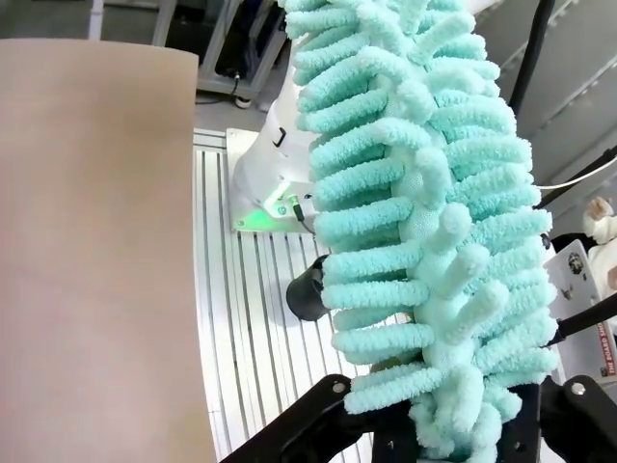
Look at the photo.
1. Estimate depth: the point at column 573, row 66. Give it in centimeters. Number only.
148.0
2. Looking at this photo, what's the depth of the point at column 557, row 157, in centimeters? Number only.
169.8
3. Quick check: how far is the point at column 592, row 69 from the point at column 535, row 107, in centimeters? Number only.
48.8
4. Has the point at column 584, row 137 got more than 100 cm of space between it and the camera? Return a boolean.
true
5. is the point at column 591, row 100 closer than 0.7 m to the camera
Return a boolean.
false
